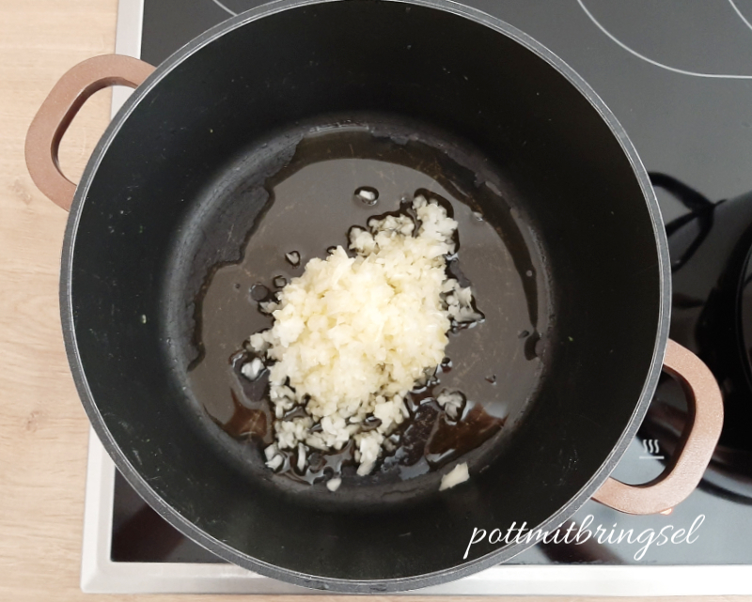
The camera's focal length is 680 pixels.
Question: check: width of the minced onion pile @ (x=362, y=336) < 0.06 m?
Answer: no

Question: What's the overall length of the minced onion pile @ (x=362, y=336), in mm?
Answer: At its longest, the minced onion pile @ (x=362, y=336) measures roughly 149 mm.

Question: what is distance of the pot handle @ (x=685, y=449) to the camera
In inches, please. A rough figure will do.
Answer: The pot handle @ (x=685, y=449) is at a depth of 10 in.

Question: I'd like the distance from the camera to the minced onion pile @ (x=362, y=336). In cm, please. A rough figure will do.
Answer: Relative to the camera, the minced onion pile @ (x=362, y=336) sits at a depth of 32 cm.

